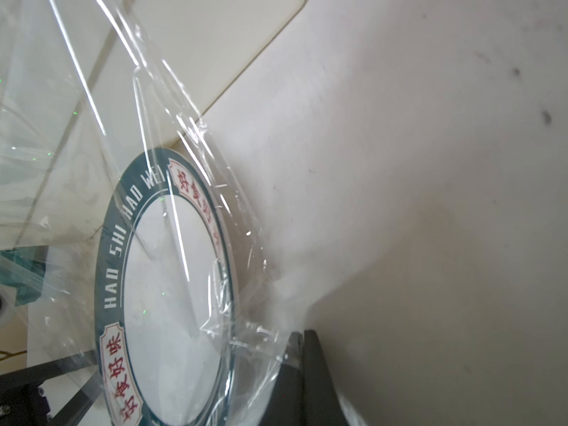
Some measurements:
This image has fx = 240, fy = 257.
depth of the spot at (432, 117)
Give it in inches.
3
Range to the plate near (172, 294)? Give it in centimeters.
15
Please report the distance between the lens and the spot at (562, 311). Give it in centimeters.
6
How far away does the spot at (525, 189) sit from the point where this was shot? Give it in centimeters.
6
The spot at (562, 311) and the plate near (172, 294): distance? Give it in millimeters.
169
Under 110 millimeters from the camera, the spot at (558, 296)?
Yep
